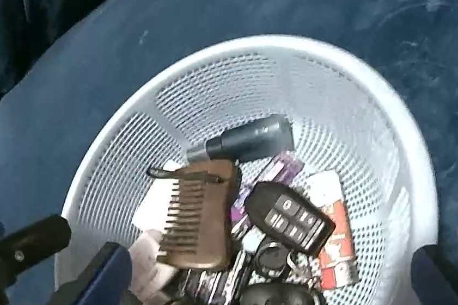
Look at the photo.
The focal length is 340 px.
The key fob at (275, 207): how wide?
a) 3.4 cm
b) 5.8 cm
c) 2.0 cm
a)
What's the z-distance of the key fob at (275, 207) from the camera?
a) 22.2 cm
b) 43.9 cm
c) 61.7 cm
d) 31.2 cm
a)
